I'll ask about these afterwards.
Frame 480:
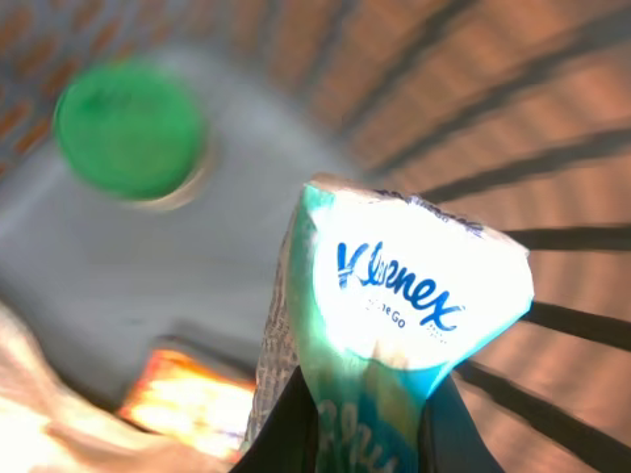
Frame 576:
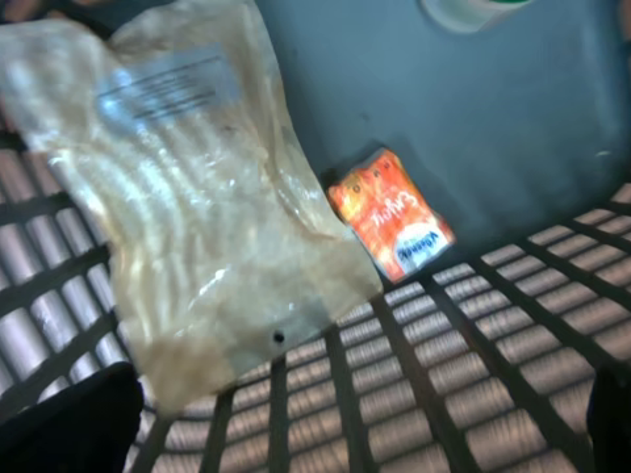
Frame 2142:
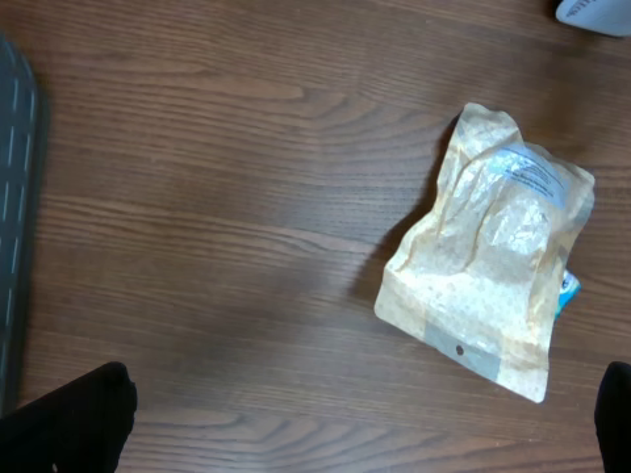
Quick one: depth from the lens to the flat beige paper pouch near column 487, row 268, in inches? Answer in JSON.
{"value_in": 13.1}
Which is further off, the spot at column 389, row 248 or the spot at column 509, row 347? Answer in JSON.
{"value": "spot at column 389, row 248"}
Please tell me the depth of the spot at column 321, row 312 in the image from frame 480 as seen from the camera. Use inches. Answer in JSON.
{"value_in": 2.7}
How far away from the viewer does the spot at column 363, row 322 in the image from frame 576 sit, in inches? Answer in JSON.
{"value_in": 10.7}
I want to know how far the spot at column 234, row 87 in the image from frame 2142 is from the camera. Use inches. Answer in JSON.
{"value_in": 14.5}
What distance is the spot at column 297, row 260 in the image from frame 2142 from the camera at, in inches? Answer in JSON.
{"value_in": 14.6}
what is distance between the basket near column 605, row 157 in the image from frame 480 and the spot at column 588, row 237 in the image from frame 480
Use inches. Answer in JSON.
{"value_in": 1.3}
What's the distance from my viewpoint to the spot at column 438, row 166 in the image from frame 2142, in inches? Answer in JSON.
{"value_in": 14.9}
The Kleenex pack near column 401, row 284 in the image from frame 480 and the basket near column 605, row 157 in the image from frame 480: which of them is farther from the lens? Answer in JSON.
{"value": "basket"}
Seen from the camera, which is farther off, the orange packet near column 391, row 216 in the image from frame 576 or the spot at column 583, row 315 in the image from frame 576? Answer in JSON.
{"value": "orange packet near column 391, row 216 in the image from frame 576"}
